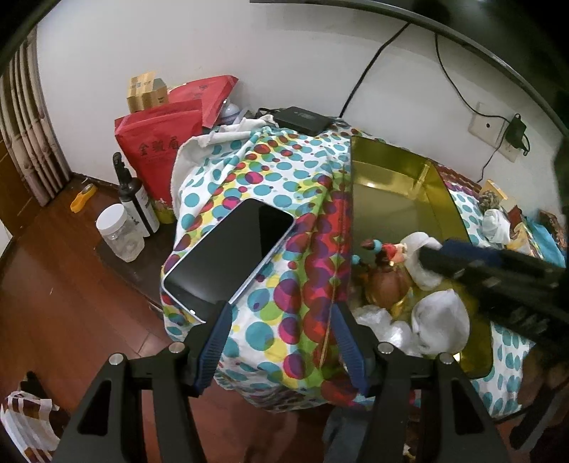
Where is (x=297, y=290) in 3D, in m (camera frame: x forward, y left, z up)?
(0.195, -0.015, -0.040)

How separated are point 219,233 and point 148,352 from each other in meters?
0.805

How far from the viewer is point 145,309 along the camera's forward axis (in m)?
0.810

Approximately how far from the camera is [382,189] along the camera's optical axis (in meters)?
0.307

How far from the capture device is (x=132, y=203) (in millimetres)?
342

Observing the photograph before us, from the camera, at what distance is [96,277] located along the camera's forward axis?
0.875 m

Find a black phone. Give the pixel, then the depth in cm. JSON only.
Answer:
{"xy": [231, 256], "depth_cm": 21.4}

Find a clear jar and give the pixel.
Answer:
(118,232)

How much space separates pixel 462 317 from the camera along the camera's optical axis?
0.443ft

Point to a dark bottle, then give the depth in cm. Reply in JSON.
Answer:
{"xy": [135, 199], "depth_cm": 34.1}

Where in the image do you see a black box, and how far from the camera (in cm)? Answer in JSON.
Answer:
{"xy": [302, 119], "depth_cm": 41.5}

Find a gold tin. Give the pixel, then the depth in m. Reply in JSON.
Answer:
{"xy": [391, 156], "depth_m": 0.317}

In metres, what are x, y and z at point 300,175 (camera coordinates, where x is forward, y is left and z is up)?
(0.319, -0.029, 0.107)

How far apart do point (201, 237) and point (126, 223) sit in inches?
9.34

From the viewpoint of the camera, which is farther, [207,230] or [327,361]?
[207,230]

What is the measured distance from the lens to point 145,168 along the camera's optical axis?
339 mm

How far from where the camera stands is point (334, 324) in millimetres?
111

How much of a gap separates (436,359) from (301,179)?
0.290m

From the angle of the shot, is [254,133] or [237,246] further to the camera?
[254,133]

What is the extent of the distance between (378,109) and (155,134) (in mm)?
471

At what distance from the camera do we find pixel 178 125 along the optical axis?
1.003 feet

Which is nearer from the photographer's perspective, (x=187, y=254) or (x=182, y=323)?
(x=187, y=254)
